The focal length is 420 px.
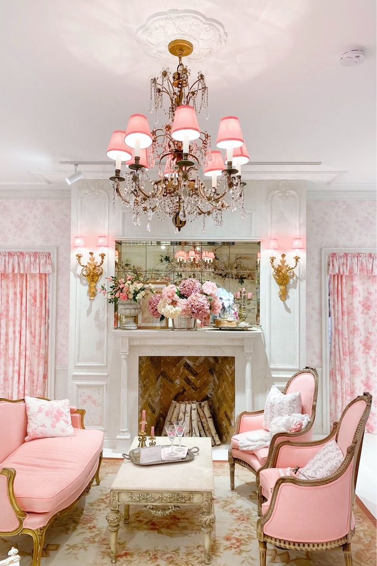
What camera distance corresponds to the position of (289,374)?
4.51 m

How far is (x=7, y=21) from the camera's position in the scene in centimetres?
203

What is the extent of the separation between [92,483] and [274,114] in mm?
3405

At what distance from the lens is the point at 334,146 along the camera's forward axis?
12.1ft

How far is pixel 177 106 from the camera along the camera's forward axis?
2240 millimetres

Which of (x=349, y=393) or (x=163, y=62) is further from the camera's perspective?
(x=349, y=393)

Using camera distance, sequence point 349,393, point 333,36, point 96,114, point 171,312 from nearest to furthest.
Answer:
point 333,36, point 96,114, point 171,312, point 349,393

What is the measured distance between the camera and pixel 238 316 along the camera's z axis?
464 cm

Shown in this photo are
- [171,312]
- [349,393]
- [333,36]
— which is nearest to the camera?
[333,36]

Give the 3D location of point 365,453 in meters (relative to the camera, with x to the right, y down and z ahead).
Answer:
(1.90, 1.82, 4.50)

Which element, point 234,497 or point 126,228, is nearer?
point 234,497

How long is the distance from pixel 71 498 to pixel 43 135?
2.79 meters

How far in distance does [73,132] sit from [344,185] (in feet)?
10.3

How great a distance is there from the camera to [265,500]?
2.93m

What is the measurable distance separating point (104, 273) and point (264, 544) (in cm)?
306

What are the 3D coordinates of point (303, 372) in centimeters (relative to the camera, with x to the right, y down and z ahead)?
(100, 77, 363)

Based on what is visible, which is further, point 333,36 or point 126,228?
point 126,228

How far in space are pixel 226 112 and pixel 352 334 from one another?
3.23 m

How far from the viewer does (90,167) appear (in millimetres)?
4277

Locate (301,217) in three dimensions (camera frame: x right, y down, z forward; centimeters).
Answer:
(124, -72, 459)

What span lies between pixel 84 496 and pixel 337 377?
3.20 m

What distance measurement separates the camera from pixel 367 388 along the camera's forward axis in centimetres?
502

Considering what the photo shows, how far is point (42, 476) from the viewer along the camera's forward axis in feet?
9.04
